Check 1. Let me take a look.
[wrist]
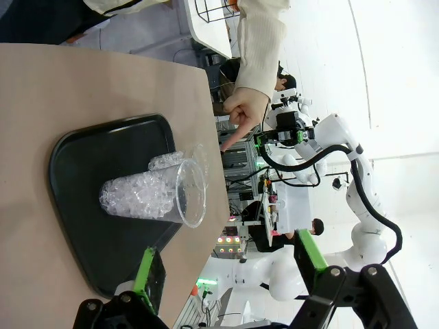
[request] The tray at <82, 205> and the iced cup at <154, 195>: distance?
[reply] They're about 11.6 cm apart.
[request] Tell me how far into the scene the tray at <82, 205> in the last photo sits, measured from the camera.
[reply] I'd say 31.2 cm.
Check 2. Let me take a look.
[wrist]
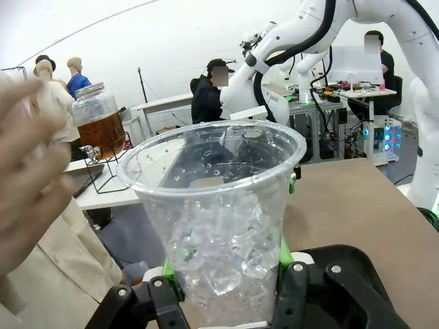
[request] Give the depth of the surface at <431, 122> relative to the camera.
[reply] About 50.7 cm.
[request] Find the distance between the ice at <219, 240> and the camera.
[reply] 8.8 cm, roughly.
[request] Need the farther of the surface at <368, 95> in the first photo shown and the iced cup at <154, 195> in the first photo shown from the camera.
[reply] I'd go with the surface at <368, 95> in the first photo shown.
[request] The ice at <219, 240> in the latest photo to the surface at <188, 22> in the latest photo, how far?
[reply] Looks like 398.5 cm.
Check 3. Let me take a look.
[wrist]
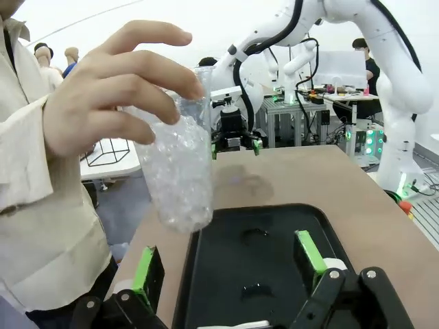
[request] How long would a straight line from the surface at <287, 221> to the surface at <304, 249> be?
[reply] roughly 38.0 cm
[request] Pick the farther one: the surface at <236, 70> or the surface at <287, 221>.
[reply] It would be the surface at <236, 70>.
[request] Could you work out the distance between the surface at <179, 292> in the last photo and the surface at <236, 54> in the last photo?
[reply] Around 59.6 cm, point to point.
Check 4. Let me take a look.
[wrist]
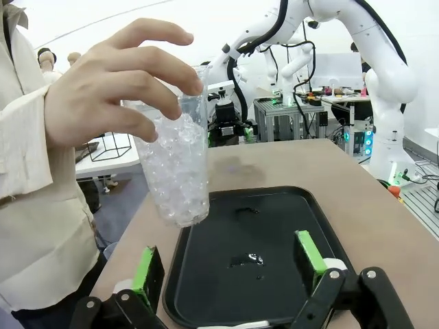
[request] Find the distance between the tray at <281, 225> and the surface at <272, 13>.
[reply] Somewhere around 58.7 cm.
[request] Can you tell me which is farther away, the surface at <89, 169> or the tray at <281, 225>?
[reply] The surface at <89, 169> is further.
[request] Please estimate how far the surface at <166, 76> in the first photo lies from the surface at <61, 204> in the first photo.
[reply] Just about 41.5 cm.
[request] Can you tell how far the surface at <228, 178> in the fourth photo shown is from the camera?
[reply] I'd say 65.5 cm.
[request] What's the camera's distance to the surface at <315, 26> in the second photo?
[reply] Its depth is about 44.3 cm.
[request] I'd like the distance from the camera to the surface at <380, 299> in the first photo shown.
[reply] Approximately 7.7 cm.
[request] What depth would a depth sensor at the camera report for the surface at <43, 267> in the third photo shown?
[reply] Close to 32.4 cm.
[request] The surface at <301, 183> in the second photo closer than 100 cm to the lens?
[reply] Yes.
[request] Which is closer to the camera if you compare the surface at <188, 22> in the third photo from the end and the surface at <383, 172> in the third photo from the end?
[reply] Should be the surface at <383, 172> in the third photo from the end.
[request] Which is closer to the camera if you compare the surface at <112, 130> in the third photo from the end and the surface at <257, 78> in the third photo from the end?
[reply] The closer one is the surface at <257, 78> in the third photo from the end.
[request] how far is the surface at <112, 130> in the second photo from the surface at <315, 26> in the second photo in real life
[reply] It's about 68.3 cm.
